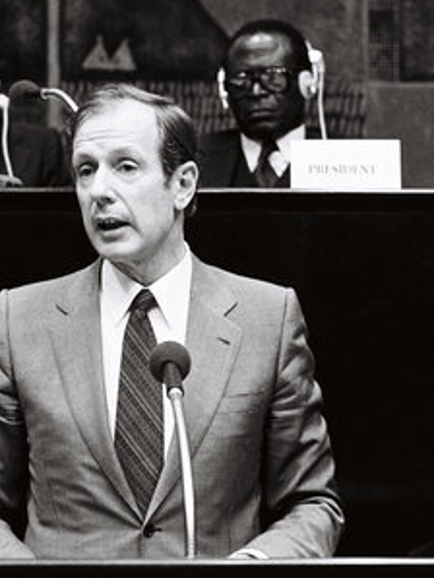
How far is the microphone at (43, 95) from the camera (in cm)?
694.1
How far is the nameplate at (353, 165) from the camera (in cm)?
673.4
